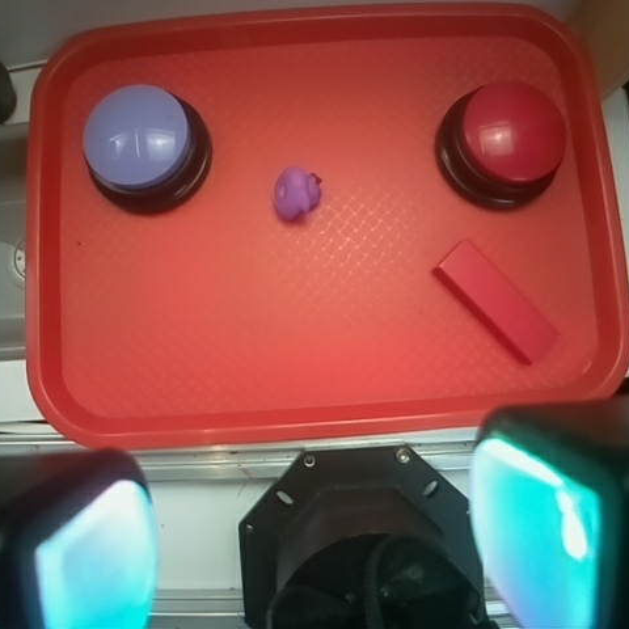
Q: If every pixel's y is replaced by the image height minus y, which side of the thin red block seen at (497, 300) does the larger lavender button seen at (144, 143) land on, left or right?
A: left
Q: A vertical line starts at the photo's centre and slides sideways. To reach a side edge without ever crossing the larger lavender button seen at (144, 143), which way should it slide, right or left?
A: right
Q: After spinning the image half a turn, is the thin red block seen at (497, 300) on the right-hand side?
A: no
